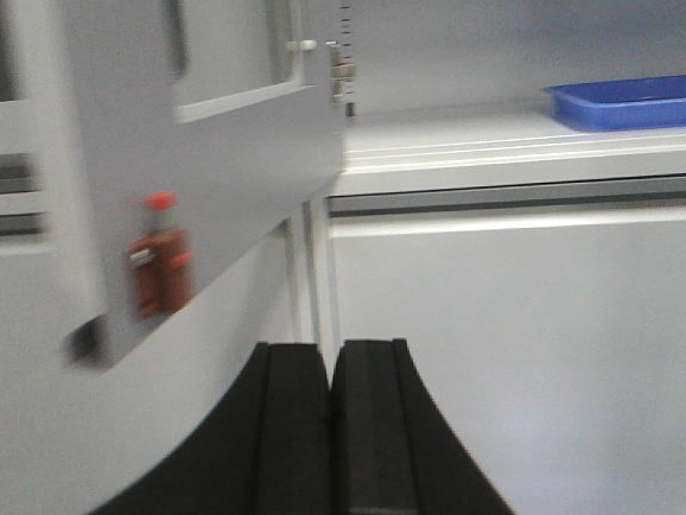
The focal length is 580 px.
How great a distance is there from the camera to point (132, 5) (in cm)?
24.4

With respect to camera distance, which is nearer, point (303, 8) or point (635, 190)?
point (303, 8)

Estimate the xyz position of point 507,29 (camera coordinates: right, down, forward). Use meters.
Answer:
(0.274, -0.382, 0.976)

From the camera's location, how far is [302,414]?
0.303 feet

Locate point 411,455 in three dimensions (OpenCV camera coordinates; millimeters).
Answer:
(9, 27, 82)

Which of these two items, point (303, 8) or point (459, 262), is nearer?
point (303, 8)

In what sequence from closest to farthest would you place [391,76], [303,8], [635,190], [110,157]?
[110,157]
[303,8]
[635,190]
[391,76]

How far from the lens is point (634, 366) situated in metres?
0.667

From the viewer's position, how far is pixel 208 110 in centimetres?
32.2

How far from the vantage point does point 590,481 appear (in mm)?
720

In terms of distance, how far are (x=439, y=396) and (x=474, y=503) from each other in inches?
25.50

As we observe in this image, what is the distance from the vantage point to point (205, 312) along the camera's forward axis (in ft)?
2.261

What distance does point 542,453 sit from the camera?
0.713m

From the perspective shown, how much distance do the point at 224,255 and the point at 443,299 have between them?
1.208 feet

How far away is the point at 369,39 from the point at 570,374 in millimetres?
634

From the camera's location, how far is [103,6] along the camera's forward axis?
8.93 inches

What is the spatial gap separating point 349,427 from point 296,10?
46.8cm

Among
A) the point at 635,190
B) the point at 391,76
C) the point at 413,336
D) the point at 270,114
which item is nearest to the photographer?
the point at 270,114

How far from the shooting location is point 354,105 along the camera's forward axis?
102.6 cm

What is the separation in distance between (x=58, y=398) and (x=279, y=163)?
500mm

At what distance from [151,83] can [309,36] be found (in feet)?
0.887

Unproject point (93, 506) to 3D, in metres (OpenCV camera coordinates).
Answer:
(-0.312, 0.310, 0.744)

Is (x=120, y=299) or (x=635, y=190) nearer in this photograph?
(x=120, y=299)
